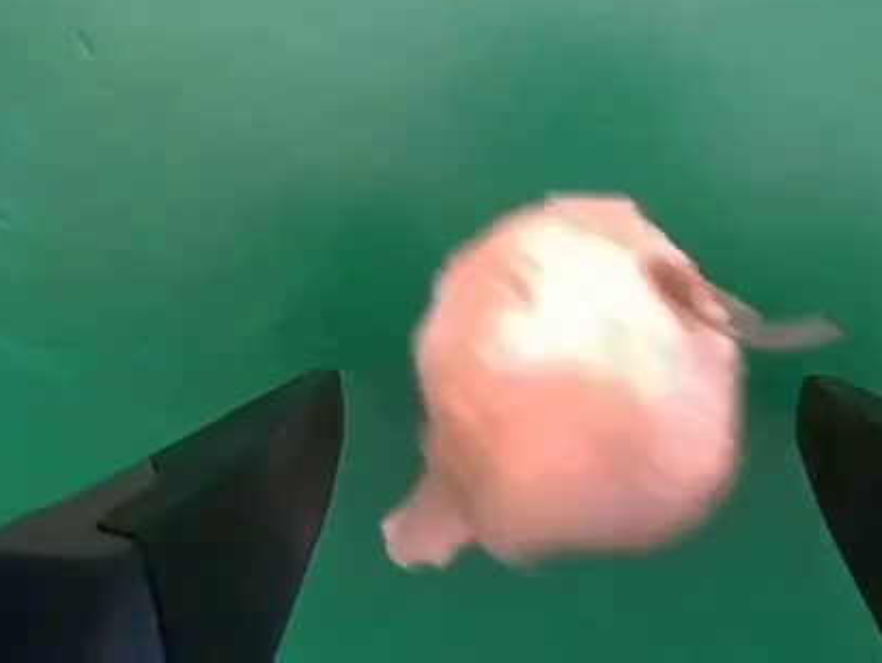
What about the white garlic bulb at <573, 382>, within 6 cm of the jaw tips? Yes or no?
yes
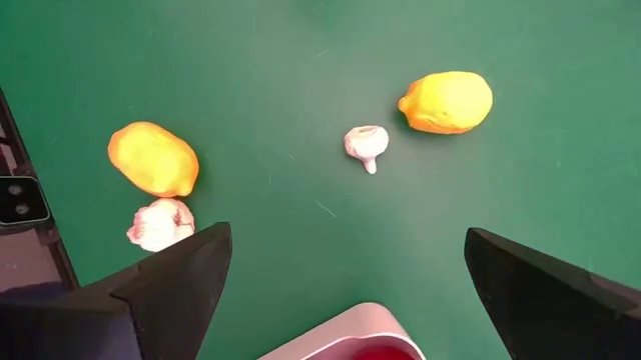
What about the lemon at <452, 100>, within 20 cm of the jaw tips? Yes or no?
yes
